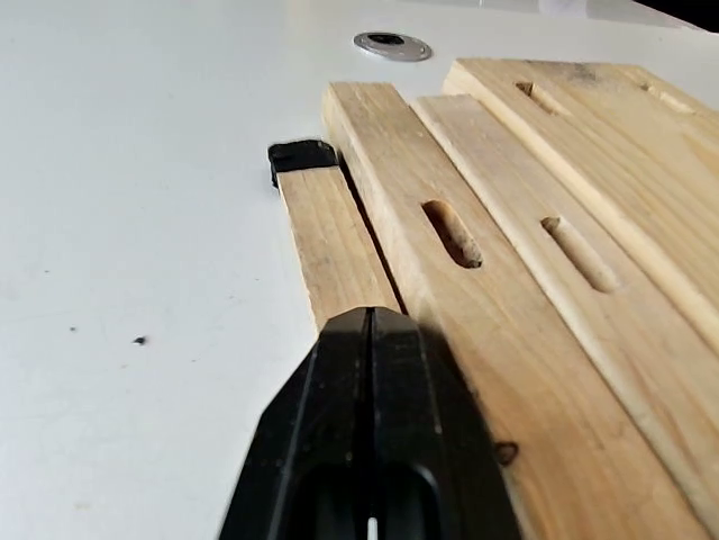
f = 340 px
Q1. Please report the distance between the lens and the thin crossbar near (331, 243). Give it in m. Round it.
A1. 0.11 metres

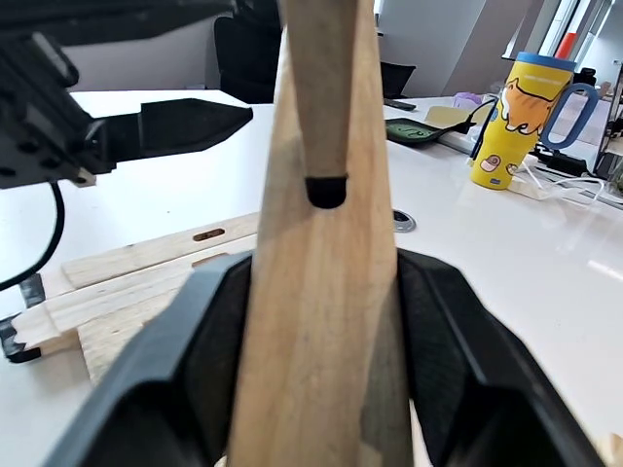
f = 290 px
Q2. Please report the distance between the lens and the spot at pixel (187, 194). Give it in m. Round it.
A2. 0.37 metres

